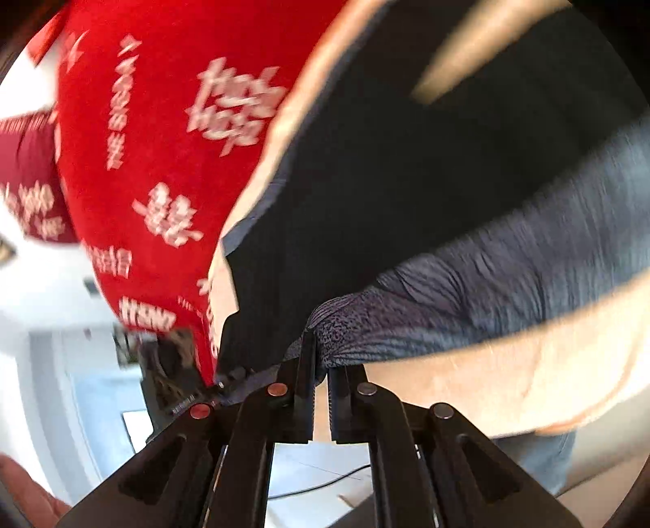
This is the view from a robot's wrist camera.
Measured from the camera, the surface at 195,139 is 39cm away.
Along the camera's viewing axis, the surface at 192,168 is 45cm out.
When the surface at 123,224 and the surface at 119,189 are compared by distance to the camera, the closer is the surface at 119,189.
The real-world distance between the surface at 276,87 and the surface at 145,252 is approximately 66cm.
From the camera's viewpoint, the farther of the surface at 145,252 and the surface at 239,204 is the surface at 145,252.
